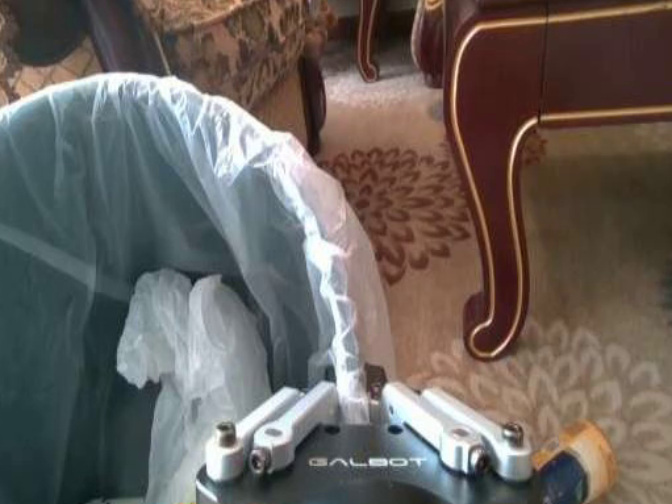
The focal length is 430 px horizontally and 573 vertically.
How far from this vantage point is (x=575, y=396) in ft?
2.056

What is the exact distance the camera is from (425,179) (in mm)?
1159

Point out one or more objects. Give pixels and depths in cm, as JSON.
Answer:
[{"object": "thin translucent grey-white liner bag", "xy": [104, 255], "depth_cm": 25.9}]

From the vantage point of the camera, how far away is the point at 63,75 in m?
0.463

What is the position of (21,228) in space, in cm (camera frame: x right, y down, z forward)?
(-17.0, -1.0, 22.6)

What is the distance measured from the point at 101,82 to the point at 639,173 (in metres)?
1.177

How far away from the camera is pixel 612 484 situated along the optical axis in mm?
509

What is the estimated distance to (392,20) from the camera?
6.558 ft

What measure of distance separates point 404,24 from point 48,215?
6.595 feet

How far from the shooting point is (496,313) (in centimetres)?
66.6

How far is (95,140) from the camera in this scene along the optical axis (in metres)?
0.218

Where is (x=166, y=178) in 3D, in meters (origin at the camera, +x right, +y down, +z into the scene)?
(-0.095, -0.031, 0.236)

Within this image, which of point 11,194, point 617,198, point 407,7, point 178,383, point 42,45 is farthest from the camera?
point 407,7

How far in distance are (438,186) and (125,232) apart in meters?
0.968

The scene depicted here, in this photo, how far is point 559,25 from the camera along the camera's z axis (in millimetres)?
492

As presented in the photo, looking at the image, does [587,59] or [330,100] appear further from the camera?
[330,100]

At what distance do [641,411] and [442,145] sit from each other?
81.4 centimetres
